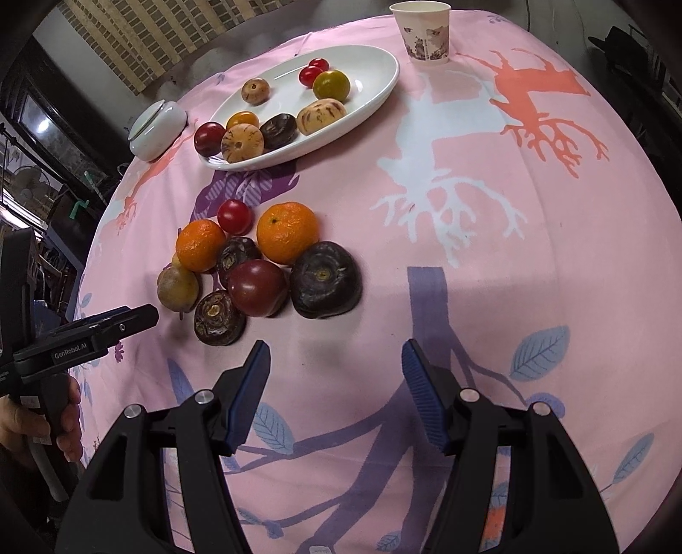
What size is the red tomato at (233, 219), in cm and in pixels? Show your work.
Physical size ~ 3.0 cm
Endpoints: (224, 231), (246, 204)
Size in pixels = sqrt((246 - 224)**2 + (231 - 204)**2) = 35 px
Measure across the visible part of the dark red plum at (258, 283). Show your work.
Physical size ~ 3.8 cm
Endpoints: (258, 259), (258, 317)
Size in pixels = 317 - 259 = 58 px
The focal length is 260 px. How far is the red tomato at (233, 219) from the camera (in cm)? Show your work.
Depth = focal length * physical size / size in pixels = 260 * 3.0 / 35 = 22.3 cm
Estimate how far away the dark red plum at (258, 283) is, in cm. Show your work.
Depth = focal length * physical size / size in pixels = 260 * 3.8 / 58 = 17.0 cm
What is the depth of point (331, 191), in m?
0.20
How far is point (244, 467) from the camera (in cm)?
14.7
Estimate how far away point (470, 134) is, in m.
0.17
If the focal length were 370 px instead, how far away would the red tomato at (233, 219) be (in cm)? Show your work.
Depth = focal length * physical size / size in pixels = 370 * 3.0 / 35 = 31.7 cm
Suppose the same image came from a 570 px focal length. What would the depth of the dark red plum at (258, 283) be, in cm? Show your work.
Depth = focal length * physical size / size in pixels = 570 * 3.8 / 58 = 37.3 cm
